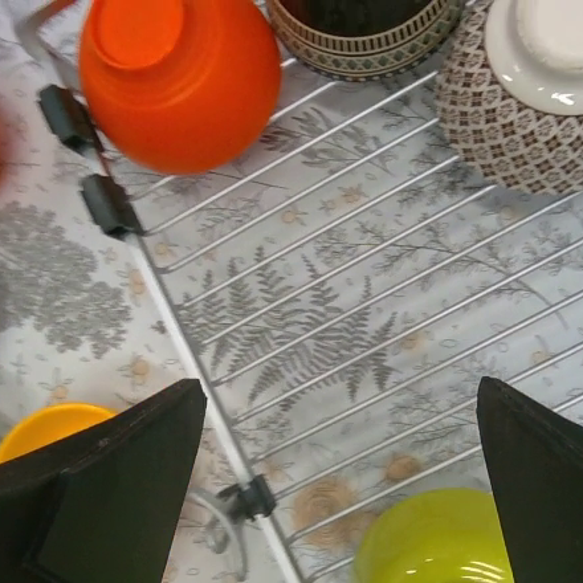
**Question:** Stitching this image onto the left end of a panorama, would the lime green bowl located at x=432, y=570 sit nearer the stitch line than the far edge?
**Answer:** yes

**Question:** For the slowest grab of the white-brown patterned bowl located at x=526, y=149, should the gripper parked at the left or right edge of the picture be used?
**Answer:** left

